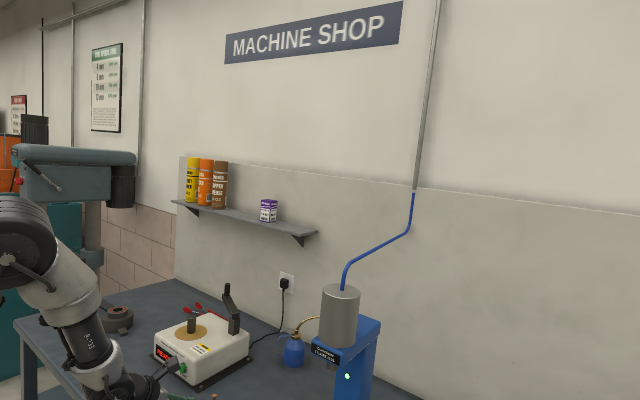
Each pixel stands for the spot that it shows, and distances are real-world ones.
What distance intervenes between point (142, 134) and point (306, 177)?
1343 mm

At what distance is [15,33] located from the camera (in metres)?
3.410

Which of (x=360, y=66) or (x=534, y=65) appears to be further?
(x=360, y=66)

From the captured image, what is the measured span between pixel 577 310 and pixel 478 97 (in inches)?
25.17

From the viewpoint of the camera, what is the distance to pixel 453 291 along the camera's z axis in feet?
3.412

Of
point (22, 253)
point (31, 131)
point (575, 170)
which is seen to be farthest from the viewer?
point (31, 131)

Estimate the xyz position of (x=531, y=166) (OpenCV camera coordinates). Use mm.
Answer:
(592, -94, 934)

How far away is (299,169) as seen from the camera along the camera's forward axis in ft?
4.598

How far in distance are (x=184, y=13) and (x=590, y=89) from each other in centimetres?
185.4

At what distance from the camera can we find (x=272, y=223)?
136.2 cm

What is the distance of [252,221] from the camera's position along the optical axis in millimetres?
1365

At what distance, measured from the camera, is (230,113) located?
1.628 m

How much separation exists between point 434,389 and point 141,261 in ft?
6.225

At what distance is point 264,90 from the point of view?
1494mm

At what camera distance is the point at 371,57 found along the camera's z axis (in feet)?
3.913

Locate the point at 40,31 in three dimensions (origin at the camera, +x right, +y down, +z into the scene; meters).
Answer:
(-2.523, -1.521, 3.012)

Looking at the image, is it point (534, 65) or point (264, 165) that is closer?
point (534, 65)

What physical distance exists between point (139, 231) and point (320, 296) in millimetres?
1459

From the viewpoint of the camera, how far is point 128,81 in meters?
2.168

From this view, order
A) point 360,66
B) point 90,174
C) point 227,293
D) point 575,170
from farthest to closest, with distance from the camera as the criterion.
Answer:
1. point 90,174
2. point 227,293
3. point 360,66
4. point 575,170

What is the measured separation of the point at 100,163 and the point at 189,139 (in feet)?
1.808

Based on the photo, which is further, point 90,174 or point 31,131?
point 31,131

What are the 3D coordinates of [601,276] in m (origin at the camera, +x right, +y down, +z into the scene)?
(0.704, 0.191, 0.835)
